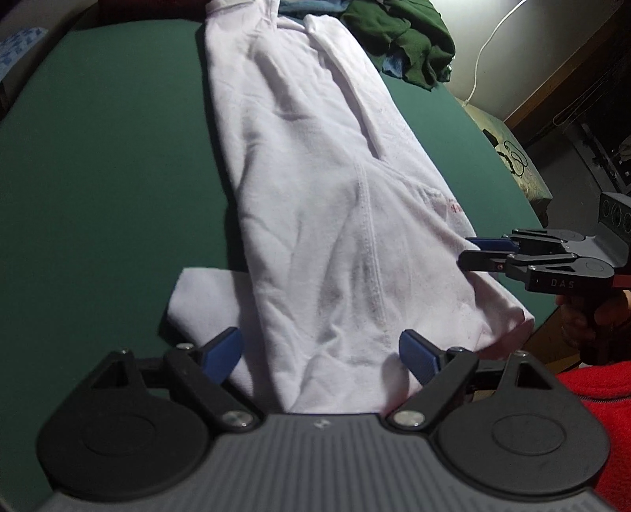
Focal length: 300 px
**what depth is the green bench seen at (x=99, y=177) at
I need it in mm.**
160

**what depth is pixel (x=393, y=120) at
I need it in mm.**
329

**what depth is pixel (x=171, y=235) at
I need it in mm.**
169

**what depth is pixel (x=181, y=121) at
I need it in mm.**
212

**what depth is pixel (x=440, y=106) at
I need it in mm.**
475

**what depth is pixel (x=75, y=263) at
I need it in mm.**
132

